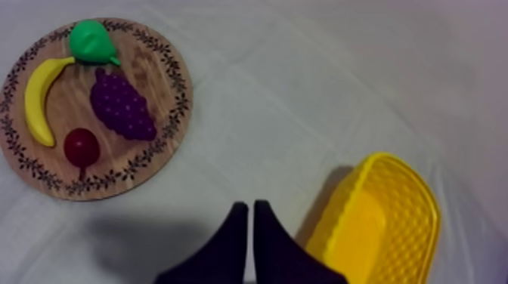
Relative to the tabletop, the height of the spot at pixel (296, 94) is 0 mm.
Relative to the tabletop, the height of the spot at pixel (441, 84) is 117 mm.
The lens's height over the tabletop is 373 mm.
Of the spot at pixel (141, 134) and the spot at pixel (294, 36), the spot at pixel (141, 134) is higher.
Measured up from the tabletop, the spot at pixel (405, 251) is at 48 mm.
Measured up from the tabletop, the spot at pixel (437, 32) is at 184 mm.
